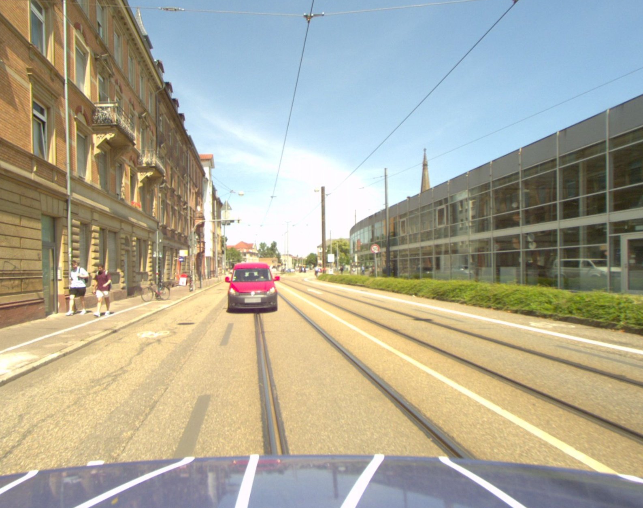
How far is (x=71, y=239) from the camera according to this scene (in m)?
11.8

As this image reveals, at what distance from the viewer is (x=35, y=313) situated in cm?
953

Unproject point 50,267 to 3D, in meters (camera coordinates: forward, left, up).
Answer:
(11.17, 9.34, -0.43)

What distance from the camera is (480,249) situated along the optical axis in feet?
90.1

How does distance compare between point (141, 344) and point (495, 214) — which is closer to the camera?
point (141, 344)

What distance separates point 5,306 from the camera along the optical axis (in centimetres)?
829

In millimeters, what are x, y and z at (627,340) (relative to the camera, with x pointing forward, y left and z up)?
(9303, -6458, -1908)

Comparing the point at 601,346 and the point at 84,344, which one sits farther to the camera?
the point at 601,346

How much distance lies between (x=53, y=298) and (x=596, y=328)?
50.2ft

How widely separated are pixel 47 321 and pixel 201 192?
3833 centimetres

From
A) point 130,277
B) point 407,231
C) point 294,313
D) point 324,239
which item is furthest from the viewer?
point 324,239

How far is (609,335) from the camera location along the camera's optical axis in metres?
9.73

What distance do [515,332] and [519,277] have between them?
40.9 feet

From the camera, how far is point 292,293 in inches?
909

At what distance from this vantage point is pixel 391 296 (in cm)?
2063

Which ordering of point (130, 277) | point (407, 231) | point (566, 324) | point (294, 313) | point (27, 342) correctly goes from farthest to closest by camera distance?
point (407, 231) → point (130, 277) → point (294, 313) → point (566, 324) → point (27, 342)

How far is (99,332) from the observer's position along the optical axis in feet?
29.2

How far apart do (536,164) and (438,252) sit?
12.2 metres

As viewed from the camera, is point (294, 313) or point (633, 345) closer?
point (633, 345)

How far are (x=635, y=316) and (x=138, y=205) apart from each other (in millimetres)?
20885

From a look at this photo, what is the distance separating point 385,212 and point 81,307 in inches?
1230

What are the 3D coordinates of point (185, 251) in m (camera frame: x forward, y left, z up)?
(31.52, 12.40, 0.24)

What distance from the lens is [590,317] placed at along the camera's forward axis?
10499mm
